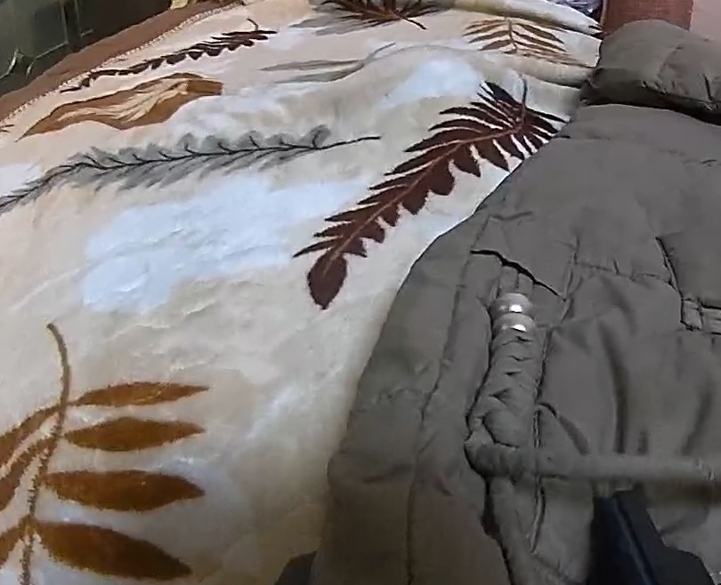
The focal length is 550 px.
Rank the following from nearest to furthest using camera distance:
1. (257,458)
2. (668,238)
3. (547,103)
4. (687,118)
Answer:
1. (257,458)
2. (668,238)
3. (687,118)
4. (547,103)

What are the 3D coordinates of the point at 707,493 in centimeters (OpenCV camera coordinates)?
(7.6, 4.5, 9.9)

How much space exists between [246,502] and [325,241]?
114 mm

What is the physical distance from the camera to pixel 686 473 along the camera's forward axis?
0.101 meters

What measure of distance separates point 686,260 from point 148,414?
7.09 inches

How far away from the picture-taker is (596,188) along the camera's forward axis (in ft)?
0.629

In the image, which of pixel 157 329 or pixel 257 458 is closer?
pixel 257 458

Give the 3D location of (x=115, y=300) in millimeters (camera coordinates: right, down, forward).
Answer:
(-95, 0, 197)

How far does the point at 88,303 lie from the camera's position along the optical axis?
0.644ft

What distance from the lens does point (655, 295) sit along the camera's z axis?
0.488 feet

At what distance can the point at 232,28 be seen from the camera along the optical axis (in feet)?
1.803

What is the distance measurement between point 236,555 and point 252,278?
4.11 inches

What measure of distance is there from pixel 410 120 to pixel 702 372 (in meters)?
0.200

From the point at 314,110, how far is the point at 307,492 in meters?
0.251

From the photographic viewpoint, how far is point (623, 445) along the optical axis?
110 millimetres

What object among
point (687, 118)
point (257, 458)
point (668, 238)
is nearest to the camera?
point (257, 458)

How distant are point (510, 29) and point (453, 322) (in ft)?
1.526

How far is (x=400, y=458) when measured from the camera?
0.108 meters

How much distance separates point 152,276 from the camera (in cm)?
20.6

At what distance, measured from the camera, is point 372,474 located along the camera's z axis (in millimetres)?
105

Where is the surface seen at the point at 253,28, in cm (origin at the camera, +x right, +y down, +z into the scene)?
(-13.1, -28.7, 54.7)

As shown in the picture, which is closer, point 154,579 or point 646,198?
point 154,579

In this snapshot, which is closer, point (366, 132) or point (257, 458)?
point (257, 458)
